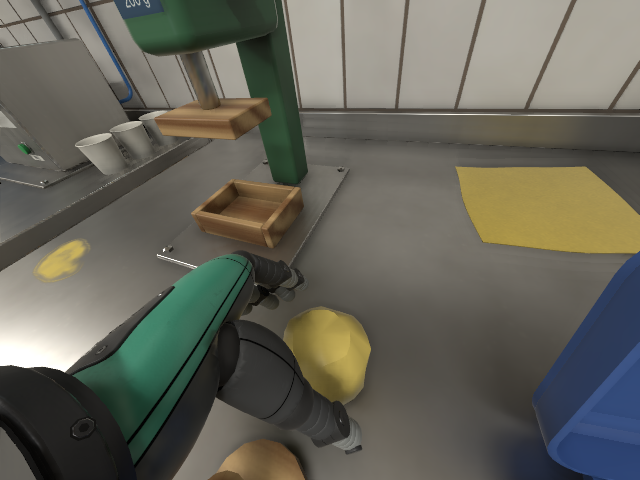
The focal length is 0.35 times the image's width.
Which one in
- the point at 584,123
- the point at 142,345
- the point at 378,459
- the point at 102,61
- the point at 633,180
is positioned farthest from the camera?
the point at 102,61

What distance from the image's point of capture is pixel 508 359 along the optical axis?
0.209m

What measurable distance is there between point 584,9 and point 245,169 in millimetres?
602

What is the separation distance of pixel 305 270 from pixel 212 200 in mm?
188

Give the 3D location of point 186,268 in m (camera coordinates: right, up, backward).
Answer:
(-0.184, -0.039, -0.330)

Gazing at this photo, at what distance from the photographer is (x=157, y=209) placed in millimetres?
449

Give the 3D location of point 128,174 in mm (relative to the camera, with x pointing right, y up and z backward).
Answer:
(-469, 160, -588)

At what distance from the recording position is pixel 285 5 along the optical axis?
0.474 metres

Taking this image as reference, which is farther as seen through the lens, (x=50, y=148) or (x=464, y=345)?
(x=50, y=148)

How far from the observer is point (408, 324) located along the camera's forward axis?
0.789ft

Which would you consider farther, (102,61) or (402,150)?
(102,61)

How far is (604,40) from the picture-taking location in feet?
1.171

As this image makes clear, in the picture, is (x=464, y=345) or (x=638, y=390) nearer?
(x=638, y=390)

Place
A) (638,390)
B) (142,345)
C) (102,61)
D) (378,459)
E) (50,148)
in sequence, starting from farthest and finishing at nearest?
(102,61)
(50,148)
(378,459)
(638,390)
(142,345)

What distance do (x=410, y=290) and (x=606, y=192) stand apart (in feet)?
1.137

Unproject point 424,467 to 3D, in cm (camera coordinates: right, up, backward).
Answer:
(7.3, -15.8, -16.7)

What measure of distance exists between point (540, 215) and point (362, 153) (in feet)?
1.070

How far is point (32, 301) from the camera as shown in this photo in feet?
1.040

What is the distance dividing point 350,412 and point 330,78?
59.9 cm

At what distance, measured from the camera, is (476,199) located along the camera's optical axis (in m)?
0.367

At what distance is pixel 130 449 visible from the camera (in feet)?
0.174

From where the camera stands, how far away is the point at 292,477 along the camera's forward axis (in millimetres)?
159

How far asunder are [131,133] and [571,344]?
2.722 ft
